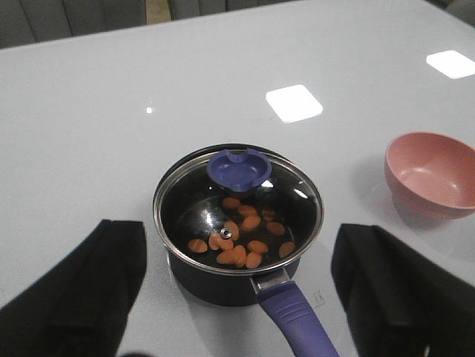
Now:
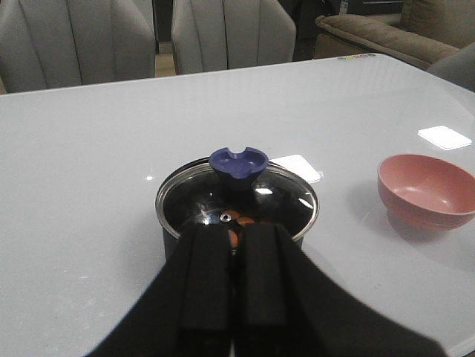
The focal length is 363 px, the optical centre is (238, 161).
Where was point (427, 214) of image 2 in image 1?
[434, 206]
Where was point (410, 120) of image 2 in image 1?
[423, 78]
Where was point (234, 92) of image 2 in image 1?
[234, 46]
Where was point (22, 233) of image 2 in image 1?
[21, 226]
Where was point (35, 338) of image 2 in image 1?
hidden
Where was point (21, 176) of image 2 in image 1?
[14, 159]
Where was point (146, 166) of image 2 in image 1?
[143, 143]
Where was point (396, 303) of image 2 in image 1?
hidden
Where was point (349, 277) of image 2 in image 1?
hidden
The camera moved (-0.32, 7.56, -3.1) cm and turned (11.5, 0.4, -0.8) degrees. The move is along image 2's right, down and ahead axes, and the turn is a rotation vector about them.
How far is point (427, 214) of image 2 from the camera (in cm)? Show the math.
In image 1: (434, 206)
Lens distortion: small
Without the rotation = (434, 206) rotated by (-11.5, -0.4, 0.8) degrees = (439, 286)
Disparity in y = 286 - 214 = 72 px
Pixels from centre = 286 - 161 = 125 px
Depth = (focal length * move down - pixels from centre * move ahead) / disparity = (363 * 7.56 - 125 * (-3.1)) / 72 = (2744.28 - (-387.5)) / 72 = 3131.78 / 72 = 43.5 cm
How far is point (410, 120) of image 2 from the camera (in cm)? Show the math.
In image 1: (423, 78)
Lens distortion: small
Without the rotation = (423, 78) rotated by (-11.5, -0.4, 0.8) degrees = (416, 155)
Disparity in y = 155 - 120 = 35 px
Pixels from centre = 155 - 161 = -6 px
Depth = (focal length * move down - pixels from centre * move ahead) / disparity = (363 * 7.56 - (-6) * (-3.1)) / 35 = (2744.28 - 18.6) / 35 = 2725.68 / 35 = 77.9 cm
